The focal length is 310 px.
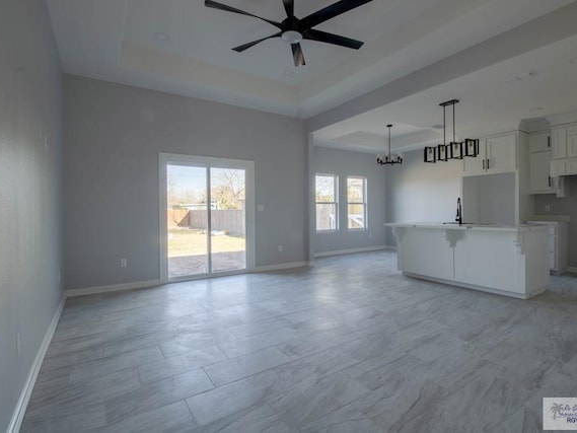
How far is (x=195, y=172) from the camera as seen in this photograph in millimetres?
5595

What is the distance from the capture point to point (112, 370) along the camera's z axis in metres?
2.43

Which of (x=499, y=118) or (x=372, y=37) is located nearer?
(x=372, y=37)

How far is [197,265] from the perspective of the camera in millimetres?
5731

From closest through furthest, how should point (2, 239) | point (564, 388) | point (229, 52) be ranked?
1. point (2, 239)
2. point (564, 388)
3. point (229, 52)

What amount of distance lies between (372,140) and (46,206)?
7.44 meters

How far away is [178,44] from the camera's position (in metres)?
4.41

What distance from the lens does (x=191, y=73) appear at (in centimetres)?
488

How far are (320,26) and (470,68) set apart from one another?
6.25 feet

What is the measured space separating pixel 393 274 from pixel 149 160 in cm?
470

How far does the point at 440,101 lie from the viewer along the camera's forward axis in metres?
4.79

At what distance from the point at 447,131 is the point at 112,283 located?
724 centimetres

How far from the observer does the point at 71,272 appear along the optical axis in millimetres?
4535

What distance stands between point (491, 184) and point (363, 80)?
172 inches

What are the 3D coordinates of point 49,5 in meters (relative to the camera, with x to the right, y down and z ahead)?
(-2.37, -2.09, 3.13)

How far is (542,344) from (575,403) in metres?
0.94

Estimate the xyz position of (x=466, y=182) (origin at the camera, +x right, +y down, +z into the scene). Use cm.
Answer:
(409, -79, 705)

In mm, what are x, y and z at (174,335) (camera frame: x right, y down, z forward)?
(-1120, 1173, 3100)

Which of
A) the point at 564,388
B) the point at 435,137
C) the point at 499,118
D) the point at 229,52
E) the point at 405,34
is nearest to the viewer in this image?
the point at 564,388

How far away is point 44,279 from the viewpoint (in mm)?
2878

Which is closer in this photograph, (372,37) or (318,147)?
(372,37)

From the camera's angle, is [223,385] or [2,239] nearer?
[2,239]

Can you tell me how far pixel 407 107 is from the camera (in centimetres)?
507
